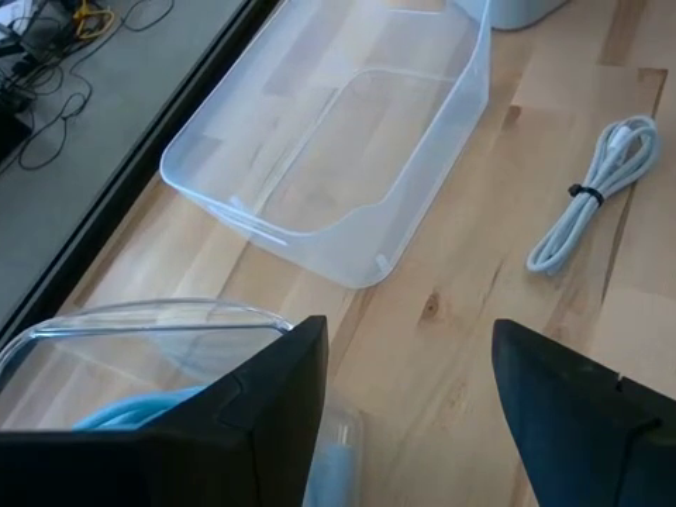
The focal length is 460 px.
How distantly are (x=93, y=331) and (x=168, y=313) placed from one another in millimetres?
64

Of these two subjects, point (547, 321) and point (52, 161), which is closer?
point (547, 321)

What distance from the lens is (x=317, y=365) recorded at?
9.3 centimetres

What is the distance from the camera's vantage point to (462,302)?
0.830ft

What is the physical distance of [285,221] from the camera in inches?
12.98

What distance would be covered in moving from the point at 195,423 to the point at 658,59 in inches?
13.74

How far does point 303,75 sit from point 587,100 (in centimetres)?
23.3

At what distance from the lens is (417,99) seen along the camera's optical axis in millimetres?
341

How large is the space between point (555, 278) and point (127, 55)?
2.729 metres

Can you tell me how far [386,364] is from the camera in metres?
0.252

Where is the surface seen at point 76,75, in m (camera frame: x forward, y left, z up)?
(2.537, 1.396, 0.956)

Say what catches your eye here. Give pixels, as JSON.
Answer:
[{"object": "small bundled cable", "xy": [593, 190]}]

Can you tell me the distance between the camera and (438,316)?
10.01 inches

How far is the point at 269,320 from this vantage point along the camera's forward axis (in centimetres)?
29.5

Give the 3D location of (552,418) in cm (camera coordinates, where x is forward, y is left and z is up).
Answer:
(7.5, -3.7, -2.8)

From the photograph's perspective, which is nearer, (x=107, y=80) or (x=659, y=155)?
(x=659, y=155)

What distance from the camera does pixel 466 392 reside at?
0.230 metres
